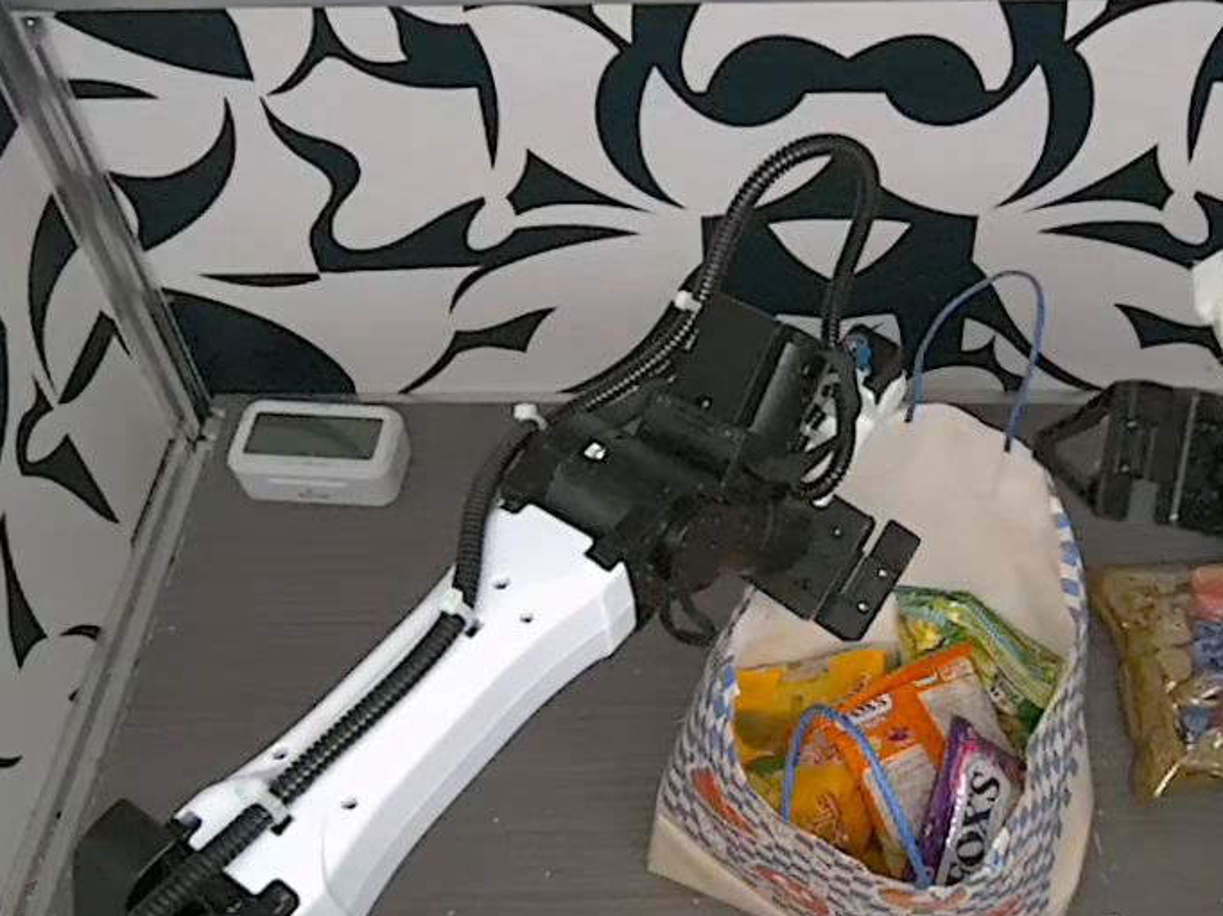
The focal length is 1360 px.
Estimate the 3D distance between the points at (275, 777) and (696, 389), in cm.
24.5
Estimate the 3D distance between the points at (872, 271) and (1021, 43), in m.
0.231
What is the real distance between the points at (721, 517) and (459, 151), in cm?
62.7
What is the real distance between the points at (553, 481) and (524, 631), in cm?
7.3
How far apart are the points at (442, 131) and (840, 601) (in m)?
0.576
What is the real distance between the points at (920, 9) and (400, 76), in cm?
39.3
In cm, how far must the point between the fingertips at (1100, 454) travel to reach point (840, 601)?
16.2
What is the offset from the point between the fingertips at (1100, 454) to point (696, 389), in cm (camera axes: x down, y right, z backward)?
-2.1, -21.0, 12.9
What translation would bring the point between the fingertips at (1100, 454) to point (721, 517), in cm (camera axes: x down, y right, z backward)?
3.7, -19.8, 15.4
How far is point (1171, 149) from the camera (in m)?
1.094
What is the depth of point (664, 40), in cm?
101.5
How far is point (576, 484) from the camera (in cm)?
55.5
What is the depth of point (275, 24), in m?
0.999
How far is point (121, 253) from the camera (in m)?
1.122
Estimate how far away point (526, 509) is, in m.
0.544
